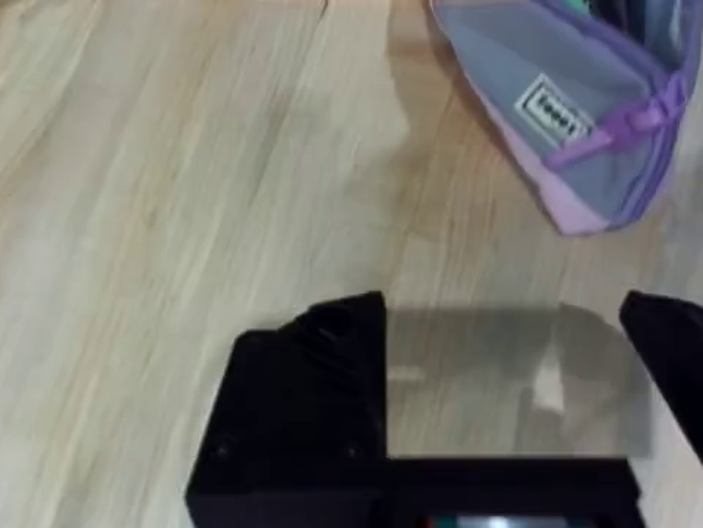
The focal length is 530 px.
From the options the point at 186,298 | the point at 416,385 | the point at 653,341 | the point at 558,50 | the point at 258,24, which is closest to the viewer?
the point at 653,341

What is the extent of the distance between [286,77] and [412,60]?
0.08 m

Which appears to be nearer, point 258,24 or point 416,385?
point 416,385

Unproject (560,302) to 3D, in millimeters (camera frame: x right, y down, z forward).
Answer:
(116, 22, 289)

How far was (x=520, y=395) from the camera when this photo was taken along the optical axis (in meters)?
0.28

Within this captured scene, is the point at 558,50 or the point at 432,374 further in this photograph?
the point at 432,374

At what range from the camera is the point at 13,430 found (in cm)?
30.8

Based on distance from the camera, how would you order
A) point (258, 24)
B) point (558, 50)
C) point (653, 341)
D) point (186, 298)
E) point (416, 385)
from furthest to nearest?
point (258, 24)
point (186, 298)
point (416, 385)
point (558, 50)
point (653, 341)

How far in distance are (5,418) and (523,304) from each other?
0.30 meters

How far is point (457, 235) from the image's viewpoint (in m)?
0.30

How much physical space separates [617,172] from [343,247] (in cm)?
14.8

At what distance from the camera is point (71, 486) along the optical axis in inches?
11.78

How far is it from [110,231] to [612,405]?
0.30 meters

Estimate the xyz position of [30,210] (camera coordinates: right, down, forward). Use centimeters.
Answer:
(-19.1, -3.2, 33.0)

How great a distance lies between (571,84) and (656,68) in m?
0.04

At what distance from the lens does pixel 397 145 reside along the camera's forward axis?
0.32m

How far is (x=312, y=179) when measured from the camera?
31.6cm

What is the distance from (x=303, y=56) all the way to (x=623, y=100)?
18.9 centimetres

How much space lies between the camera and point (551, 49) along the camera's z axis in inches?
9.35

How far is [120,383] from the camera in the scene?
306 mm

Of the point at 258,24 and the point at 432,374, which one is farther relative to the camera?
the point at 258,24

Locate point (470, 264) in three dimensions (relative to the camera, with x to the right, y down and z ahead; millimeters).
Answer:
(68, 0, 298)

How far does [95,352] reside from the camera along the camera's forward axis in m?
0.31
